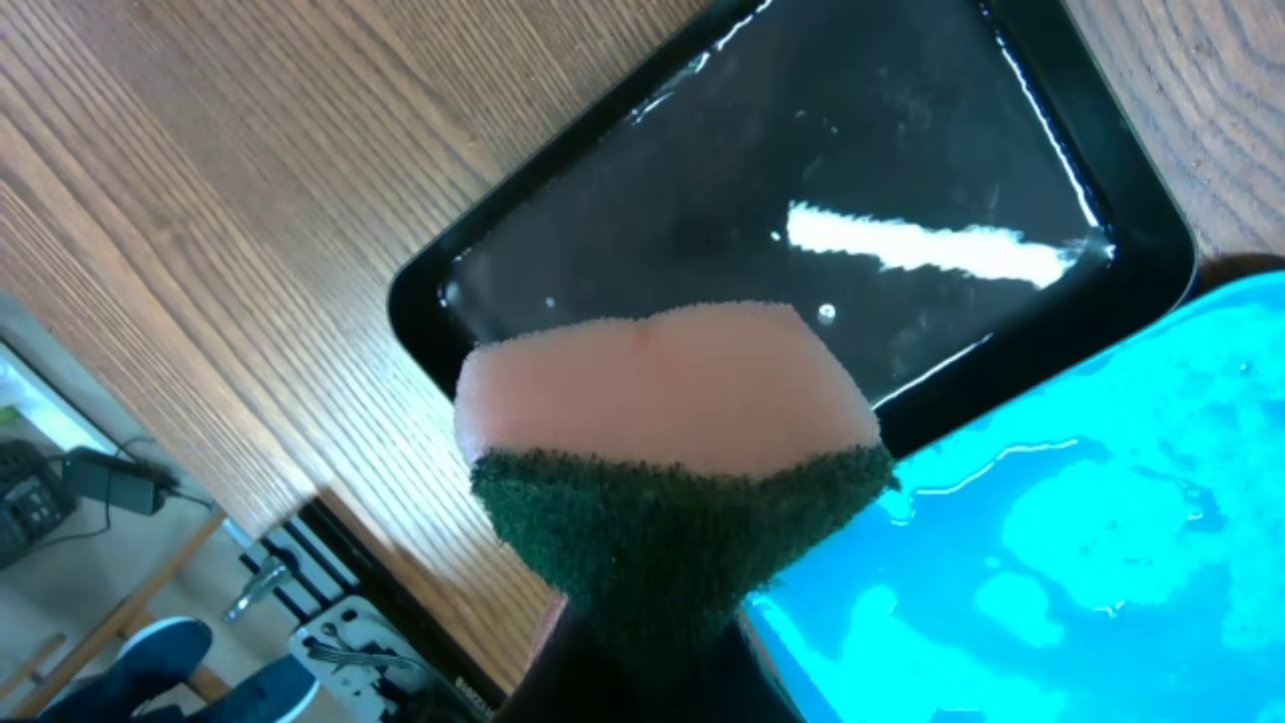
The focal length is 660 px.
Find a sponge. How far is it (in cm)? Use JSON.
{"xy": [667, 434], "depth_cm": 7.0}
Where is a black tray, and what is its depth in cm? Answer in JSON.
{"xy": [872, 129], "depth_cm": 26.3}
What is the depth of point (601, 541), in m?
0.067
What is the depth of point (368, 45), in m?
0.281
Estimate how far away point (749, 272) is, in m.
0.288
